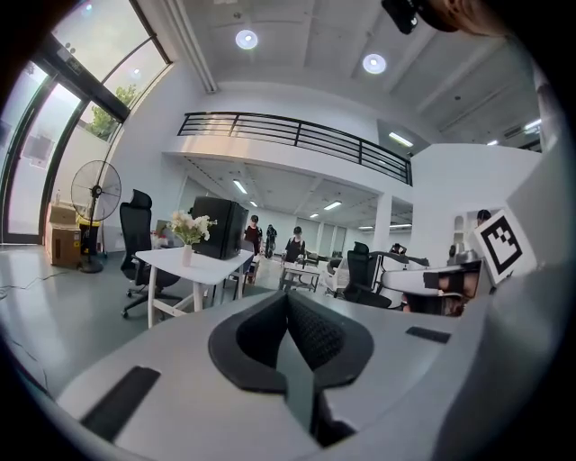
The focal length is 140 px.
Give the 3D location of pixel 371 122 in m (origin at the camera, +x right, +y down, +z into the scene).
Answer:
(2.451, -2.979, 2.922)

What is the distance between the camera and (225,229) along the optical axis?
1.017 m

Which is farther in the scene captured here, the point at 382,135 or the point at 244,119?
the point at 382,135

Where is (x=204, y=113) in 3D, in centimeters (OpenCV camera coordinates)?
(-210.5, -291.8, 260.0)

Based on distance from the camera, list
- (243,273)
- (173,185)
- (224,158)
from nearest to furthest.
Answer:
(243,273)
(224,158)
(173,185)

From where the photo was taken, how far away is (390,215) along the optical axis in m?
2.551

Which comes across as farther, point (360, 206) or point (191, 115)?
point (360, 206)

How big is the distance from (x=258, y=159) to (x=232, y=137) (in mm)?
829

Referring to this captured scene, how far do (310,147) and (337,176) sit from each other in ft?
2.982

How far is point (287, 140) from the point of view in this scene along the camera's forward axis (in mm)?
2700

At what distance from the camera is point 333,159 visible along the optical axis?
2521 mm

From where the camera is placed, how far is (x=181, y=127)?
2.565m

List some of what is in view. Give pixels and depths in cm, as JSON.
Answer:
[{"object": "fridge", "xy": [217, 228], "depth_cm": 101.4}]

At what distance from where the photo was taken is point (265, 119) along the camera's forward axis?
2695 millimetres

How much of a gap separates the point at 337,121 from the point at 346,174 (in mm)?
1665

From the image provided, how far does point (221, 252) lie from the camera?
100.8 cm

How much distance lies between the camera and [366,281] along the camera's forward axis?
6.578ft

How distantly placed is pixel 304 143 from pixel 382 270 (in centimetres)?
290.8
